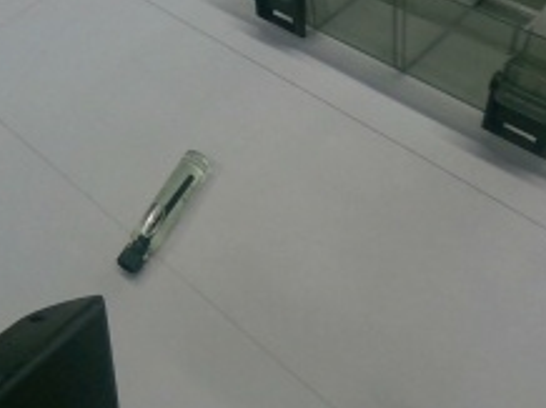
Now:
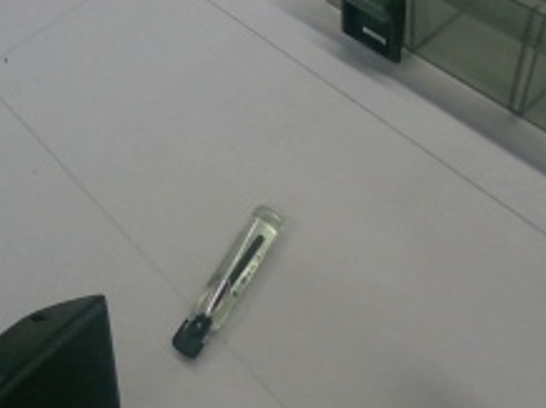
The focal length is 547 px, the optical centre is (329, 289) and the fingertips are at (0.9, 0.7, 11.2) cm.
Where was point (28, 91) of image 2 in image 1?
out of view
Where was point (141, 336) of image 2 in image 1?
[90, 261]
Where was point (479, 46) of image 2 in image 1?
[369, 19]
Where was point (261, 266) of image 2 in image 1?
[192, 200]
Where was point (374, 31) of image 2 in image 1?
[282, 12]
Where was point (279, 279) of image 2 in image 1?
[207, 207]
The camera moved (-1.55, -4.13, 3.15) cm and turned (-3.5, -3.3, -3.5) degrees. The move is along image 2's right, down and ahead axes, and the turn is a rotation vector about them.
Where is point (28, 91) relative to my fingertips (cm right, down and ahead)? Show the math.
Match in image 1: out of view, so can't triangulate
Estimated depth ≈ 22.0 cm
Right of the camera ≈ -12.2 cm
Down from the camera ≈ -8.1 cm
From the fingertips = (right, down, depth) − fingertips = (-12.2, -8.1, 22.0) − (0.9, 0.7, 11.2) = (-13.1, -8.8, 10.8) cm
Between the fingers? no
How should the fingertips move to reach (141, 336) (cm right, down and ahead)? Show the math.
Match in image 1: (90, 261)
Lens distortion: small
Without the rotation = (90, 261) rotated by (3.5, 3.3, 3.5) degrees = (128, 215)
Parallax in y = 215 − 336 = -121 px
Pixels from centre = 215 − 289 = -74 px
Depth = (focal length × move down − pixels from centre × move ahead) ÷ parallax = (547 × (-4.13) − (-74) × 3.15) ÷ (-121) = (-2259.11 − (-233.1)) ÷ (-121) = -2026.01 ÷ (-121) = 16.7 cm
Right of the camera = (x − centre x) × depth ÷ focal length = (141 − 329) × 16.7 ÷ 547 = -5.7 cm
Down from the camera = (y − centre y) × depth ÷ focal length = (336 − 289) × 16.7 ÷ 547 = 1.4 cm
From the fingertips = (right, down, depth) − fingertips = (-5.7, 1.4, 16.7) − (0.9, 0.7, 11.2) = (-6.6, 0.7, 5.5) cm
Between the fingers? no
